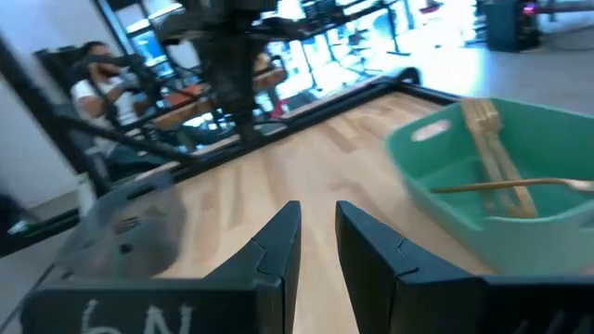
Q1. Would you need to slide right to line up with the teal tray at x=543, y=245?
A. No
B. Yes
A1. B

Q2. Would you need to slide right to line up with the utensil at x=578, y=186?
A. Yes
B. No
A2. A

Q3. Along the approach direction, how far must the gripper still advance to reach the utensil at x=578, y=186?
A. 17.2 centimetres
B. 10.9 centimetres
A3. B

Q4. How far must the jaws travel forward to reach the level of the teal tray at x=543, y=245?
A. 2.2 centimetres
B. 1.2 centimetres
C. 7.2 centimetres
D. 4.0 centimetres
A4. C

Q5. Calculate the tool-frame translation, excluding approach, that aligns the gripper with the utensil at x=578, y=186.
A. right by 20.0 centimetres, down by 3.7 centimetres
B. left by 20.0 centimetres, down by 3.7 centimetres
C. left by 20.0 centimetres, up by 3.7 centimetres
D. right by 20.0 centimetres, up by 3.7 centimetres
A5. A

